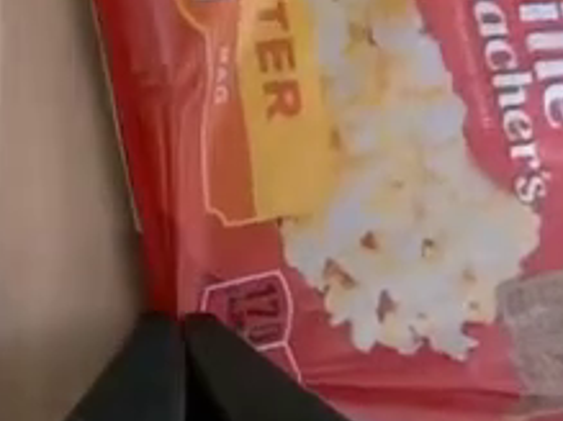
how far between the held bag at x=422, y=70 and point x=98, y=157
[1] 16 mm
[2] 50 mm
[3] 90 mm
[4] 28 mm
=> 2
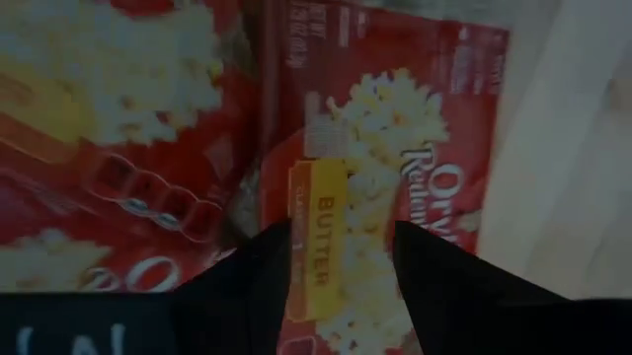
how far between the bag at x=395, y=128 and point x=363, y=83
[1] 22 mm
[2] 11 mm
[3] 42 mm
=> 1
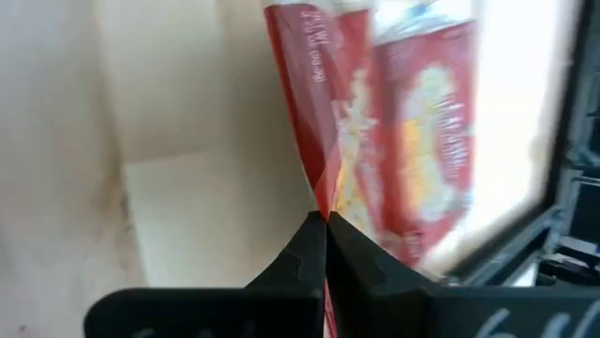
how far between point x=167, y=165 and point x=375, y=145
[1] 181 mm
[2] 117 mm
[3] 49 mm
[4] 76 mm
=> 2
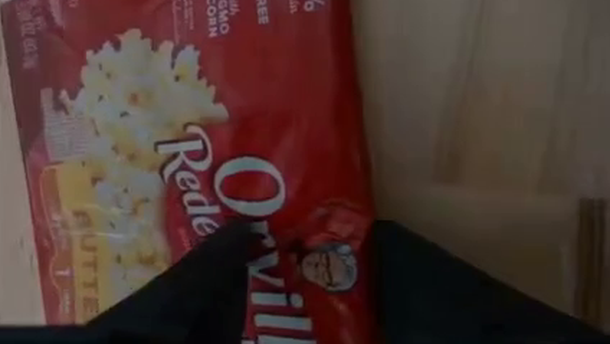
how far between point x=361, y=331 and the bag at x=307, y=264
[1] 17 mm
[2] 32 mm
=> 1
